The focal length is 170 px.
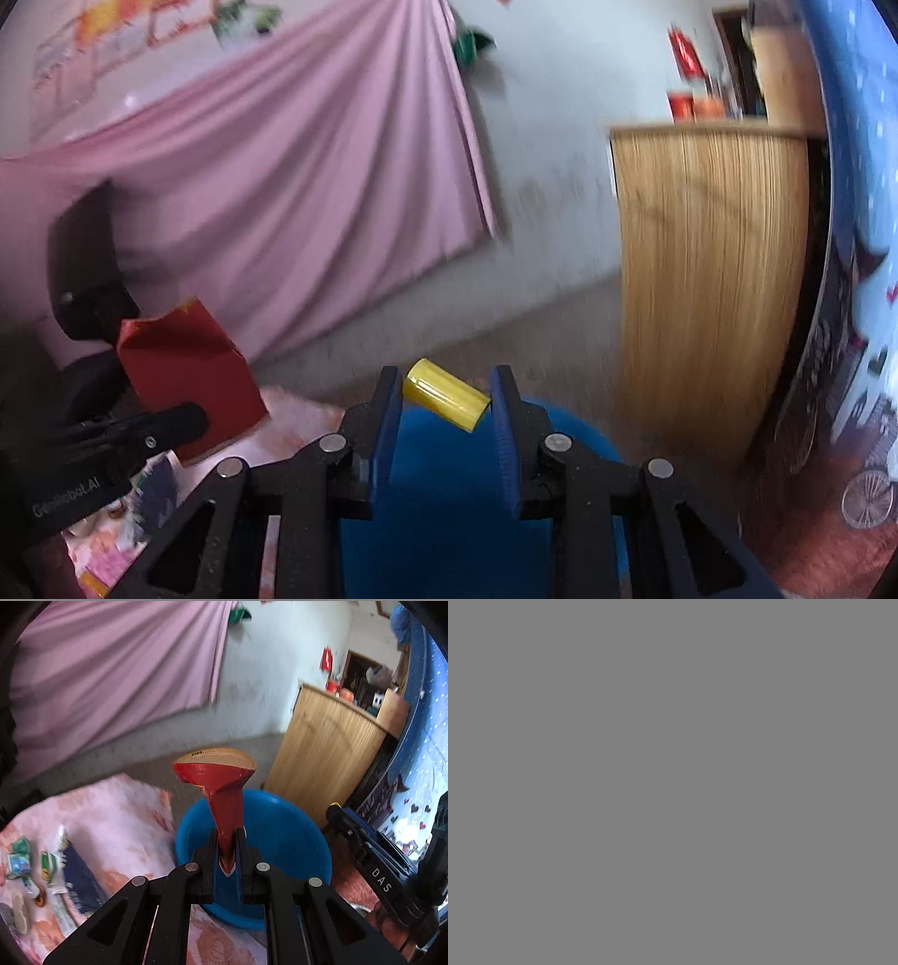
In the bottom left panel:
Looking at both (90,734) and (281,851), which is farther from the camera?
(90,734)

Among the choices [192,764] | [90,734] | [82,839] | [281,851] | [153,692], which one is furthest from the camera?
[153,692]

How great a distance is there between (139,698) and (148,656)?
244 millimetres

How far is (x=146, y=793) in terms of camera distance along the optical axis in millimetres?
304

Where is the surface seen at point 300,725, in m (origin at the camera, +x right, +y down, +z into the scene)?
(0.315, -0.269, 0.642)

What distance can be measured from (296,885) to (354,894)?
47.0cm

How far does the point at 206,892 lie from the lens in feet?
0.210

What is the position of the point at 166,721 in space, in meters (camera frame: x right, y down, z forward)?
(-0.389, -0.451, 1.040)

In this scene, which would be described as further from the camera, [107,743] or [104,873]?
[107,743]

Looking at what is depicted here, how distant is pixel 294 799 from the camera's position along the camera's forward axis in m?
0.792

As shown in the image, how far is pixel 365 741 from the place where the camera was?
17.91 inches

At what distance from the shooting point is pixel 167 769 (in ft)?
3.623

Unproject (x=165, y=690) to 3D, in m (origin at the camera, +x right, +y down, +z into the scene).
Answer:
(-0.341, -0.565, 0.824)

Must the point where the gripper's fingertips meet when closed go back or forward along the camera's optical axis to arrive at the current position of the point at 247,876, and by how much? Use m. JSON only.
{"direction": "back", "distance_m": 0.059}

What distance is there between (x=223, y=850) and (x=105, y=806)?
0.208m

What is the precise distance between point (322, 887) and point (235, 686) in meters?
1.430

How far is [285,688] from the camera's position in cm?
159.4

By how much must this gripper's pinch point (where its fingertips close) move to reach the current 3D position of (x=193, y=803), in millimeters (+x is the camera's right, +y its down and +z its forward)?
(-172, 39, 794)

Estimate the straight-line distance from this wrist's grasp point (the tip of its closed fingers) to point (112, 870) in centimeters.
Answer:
13.7

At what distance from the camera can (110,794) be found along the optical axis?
0.752ft

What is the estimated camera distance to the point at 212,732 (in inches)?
53.92

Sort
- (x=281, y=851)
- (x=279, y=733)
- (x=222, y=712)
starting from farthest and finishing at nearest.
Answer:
(x=279, y=733) > (x=222, y=712) > (x=281, y=851)

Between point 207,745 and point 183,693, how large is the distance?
1.843 ft

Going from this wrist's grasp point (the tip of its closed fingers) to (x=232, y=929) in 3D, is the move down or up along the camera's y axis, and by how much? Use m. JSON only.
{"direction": "down", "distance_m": 0.135}

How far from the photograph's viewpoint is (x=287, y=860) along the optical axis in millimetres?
324

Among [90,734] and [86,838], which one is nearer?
[86,838]

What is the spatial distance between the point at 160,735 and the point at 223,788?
113.4 cm
